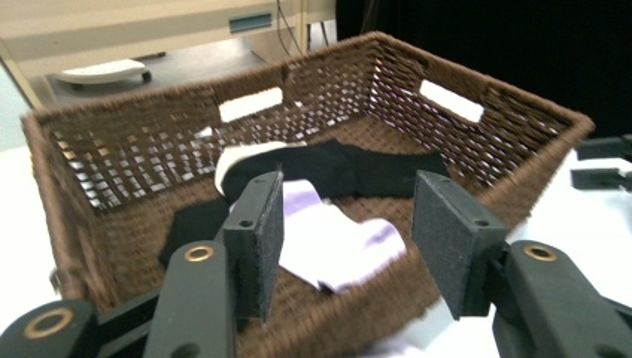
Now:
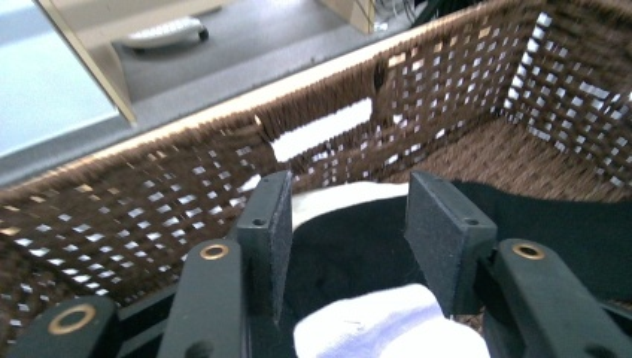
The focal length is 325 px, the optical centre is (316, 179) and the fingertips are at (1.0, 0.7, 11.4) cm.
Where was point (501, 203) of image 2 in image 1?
[361, 154]
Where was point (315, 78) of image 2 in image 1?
[246, 70]
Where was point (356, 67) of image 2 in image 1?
[270, 66]
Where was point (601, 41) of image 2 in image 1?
[404, 64]
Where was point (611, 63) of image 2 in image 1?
[410, 75]
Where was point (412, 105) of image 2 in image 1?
[306, 95]
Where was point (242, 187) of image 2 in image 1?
[199, 133]
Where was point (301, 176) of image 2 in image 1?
[236, 132]
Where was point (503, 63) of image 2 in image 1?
[362, 78]
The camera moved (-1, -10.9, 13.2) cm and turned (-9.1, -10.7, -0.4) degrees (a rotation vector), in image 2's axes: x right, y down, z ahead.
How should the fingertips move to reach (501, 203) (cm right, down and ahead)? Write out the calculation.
In image 1: (361, 154)
Lens distortion: small
With the camera's turn undone = (361, 154) rotated by (9.1, 10.7, 0.4) degrees = (428, 99)
Disparity in y = 99 - 203 = -104 px
Pixels from centre = 99 - 179 = -80 px
Depth = (focal length · move down - pixels from centre · move ahead) / disparity = (325 · (-10.9) - (-80) · 13.2) / (-104) = (-3542.5 - (-1056)) / (-104) = -2486.5 / (-104) = 23.9 cm
Right of the camera ≈ 13.8 cm
Down from the camera ≈ 1.8 cm
From the fingertips = (right, down, depth) - fingertips = (13.8, 1.8, 23.9) - (1.0, 0.7, 11.4) = (12.8, 1.1, 12.5) cm
Between the fingers? no
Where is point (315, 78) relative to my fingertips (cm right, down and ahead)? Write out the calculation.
In image 1: (246, 70)
Lens distortion: small
With the camera's turn undone = (246, 70) rotated by (9.1, 10.7, 0.4) degrees = (306, 12)
Disparity in y = 12 - 78 = -66 px
Pixels from centre = 12 - 179 = -167 px
Depth = (focal length · move down - pixels from centre · move ahead) / disparity = (325 · (-10.9) - (-167) · 13.2) / (-66) = (-3542.5 - (-2204.4)) / (-66) = -1338.1 / (-66) = 20.3 cm
Right of the camera = (x - centre x) · depth / focal length = (315 - 316) · 20.3 / 325 = -0.1 cm
Down from the camera = (y - centre y) · depth / focal length = (78 - 179) · 20.3 / 325 = -6.3 cm
From the fingertips = (right, down, depth) - fingertips = (-0.1, -6.3, 20.3) - (1.0, 0.7, 11.4) = (-1.1, -7.0, 8.9) cm
Between the fingers? no
